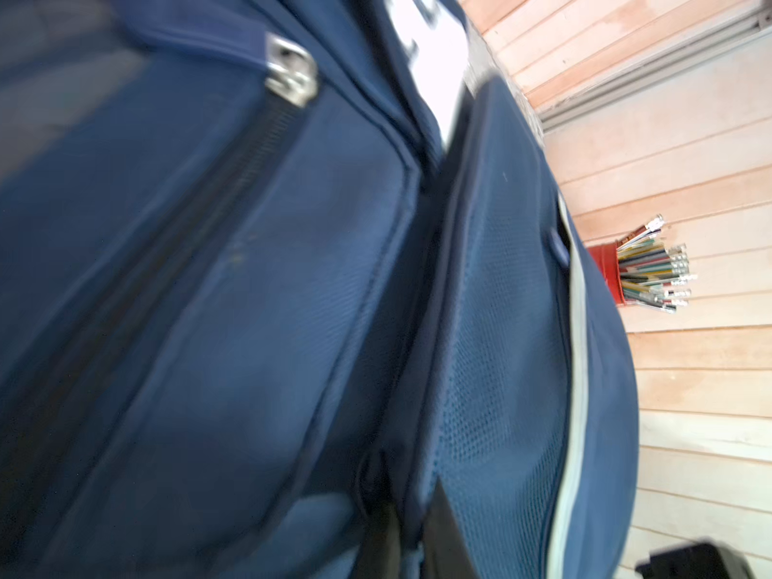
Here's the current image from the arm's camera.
Query: In gripper-forward terms, how far away is the navy backpack at (356,201) from the tips (millimetres)?
Result: About 30 millimetres
Query: Could you work out how far sideways the hand must move to line up with the navy backpack at (356,201) (millimetres)?
Result: Left by 14 millimetres
Query: Estimate the vertical offset, in the gripper's frame, from the end-effector axis to the navy backpack at (356,201). (Unit: millimetres)
Result: Up by 70 millimetres
